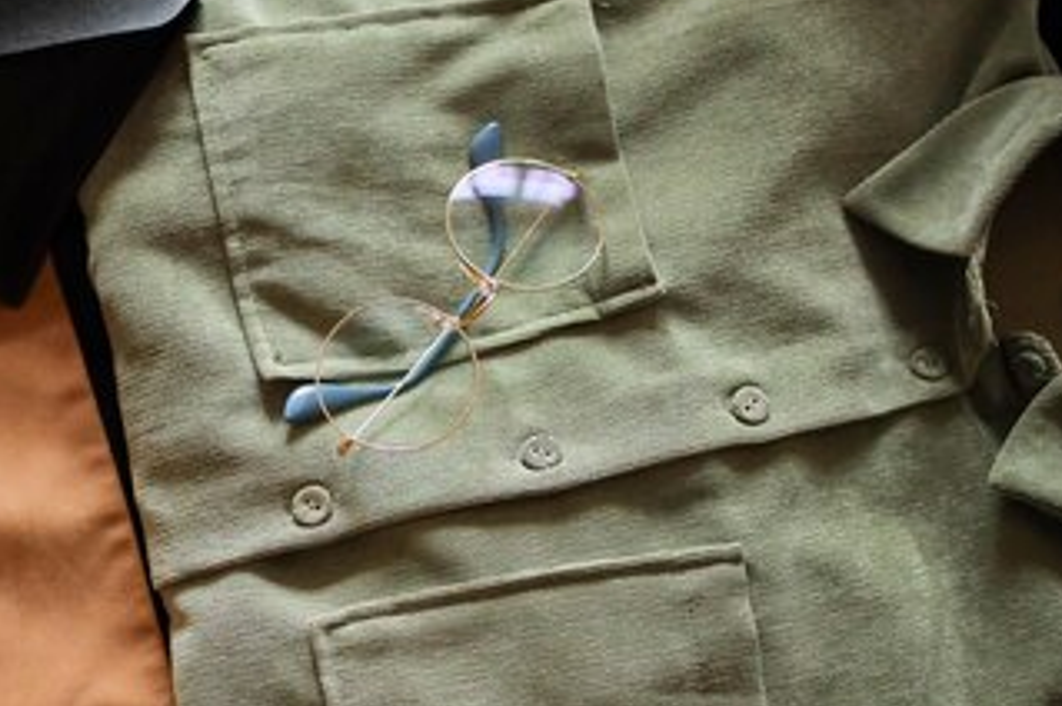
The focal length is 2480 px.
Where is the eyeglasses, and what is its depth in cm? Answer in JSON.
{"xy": [431, 341], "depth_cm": 83.4}
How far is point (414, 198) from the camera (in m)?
0.84
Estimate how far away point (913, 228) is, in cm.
82.6
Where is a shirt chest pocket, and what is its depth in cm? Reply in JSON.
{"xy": [394, 164], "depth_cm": 84.0}
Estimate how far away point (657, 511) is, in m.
0.83
